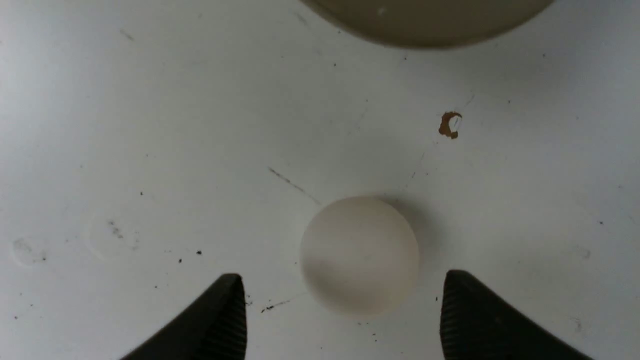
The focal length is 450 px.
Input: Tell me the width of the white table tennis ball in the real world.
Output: 4.6 cm
